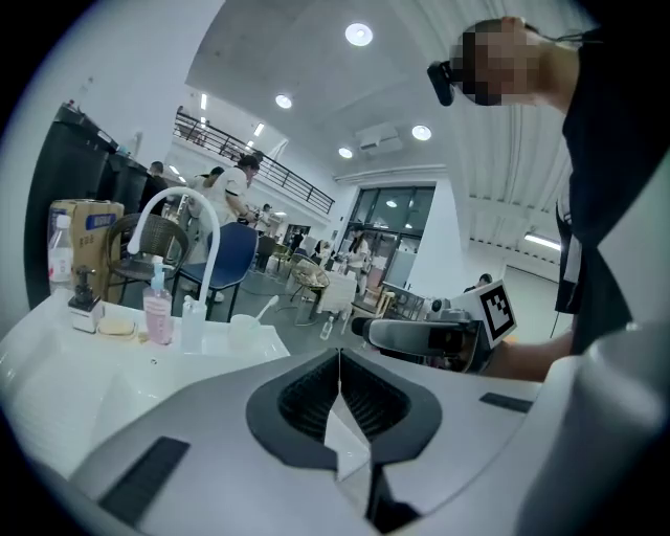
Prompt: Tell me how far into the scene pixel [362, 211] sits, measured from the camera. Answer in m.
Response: Approx. 6.08 m.

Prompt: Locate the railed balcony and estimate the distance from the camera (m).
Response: [282, 177], 5.32 m

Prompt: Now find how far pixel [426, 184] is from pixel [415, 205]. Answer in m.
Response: Approx. 0.80 m.

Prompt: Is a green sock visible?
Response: No.

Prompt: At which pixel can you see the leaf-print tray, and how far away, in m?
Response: This image doesn't seem to have a leaf-print tray in it.

